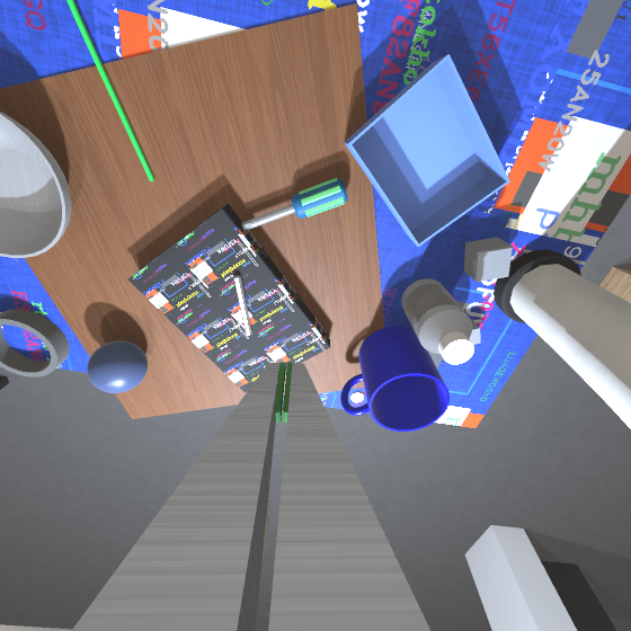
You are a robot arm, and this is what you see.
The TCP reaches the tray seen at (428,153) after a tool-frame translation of 12.9 cm right, 6.0 cm up and 26.1 cm forward.
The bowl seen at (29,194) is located 38.9 cm from the end effector's fingertips.
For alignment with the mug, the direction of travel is right.
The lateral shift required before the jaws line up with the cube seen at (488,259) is 20.1 cm right.
